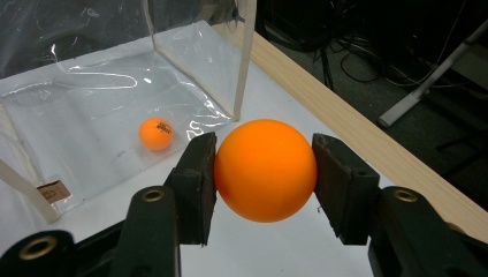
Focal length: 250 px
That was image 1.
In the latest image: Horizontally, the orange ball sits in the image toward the left.
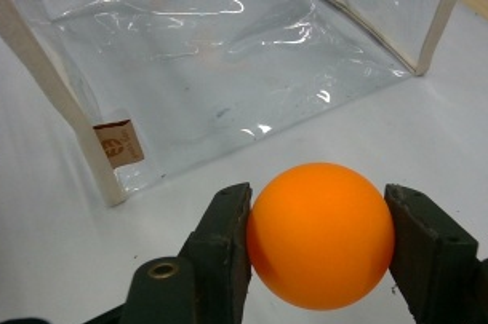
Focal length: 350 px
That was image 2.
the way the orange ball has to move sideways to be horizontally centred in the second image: left.
